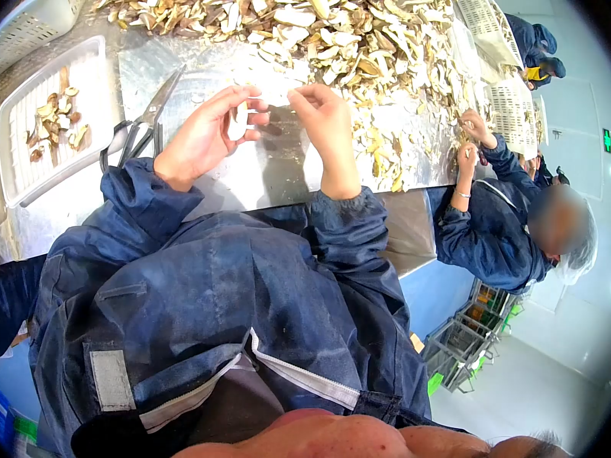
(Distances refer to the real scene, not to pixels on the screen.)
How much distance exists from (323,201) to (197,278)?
21.8 centimetres

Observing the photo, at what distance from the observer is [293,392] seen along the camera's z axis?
0.451 feet

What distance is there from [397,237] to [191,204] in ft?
2.69

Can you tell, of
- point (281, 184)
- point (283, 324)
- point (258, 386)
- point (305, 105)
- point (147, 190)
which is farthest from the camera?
point (281, 184)

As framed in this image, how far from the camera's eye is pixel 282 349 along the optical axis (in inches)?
6.50

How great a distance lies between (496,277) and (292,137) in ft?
2.34

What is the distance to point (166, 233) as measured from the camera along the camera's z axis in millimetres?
262

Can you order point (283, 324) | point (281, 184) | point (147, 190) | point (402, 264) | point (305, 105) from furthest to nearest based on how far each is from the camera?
point (402, 264), point (281, 184), point (305, 105), point (147, 190), point (283, 324)

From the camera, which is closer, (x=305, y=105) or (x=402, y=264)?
(x=305, y=105)

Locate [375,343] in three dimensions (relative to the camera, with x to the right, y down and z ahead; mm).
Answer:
(71, 114, 210)

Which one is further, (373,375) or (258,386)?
(373,375)

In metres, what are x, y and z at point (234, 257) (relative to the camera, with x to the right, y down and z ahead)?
(-0.061, 0.024, 0.195)

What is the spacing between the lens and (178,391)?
3.83 inches

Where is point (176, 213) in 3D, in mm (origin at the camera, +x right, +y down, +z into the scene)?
(-152, -19, 248)

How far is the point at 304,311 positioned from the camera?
0.18 m

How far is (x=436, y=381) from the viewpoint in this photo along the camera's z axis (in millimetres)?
1979

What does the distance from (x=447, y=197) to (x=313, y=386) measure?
3.034 ft

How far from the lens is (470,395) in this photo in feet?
5.83

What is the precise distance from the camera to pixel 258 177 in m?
0.36

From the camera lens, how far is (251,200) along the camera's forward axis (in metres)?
0.37

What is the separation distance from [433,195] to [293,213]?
590mm

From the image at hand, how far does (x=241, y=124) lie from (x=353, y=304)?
27.6cm
